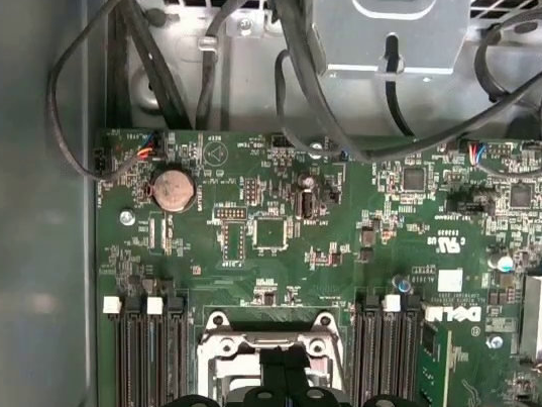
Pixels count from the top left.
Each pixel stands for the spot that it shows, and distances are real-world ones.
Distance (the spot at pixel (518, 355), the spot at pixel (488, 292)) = 4.1 cm
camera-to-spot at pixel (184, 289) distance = 20.8 cm
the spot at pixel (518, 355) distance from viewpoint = 22.1 cm
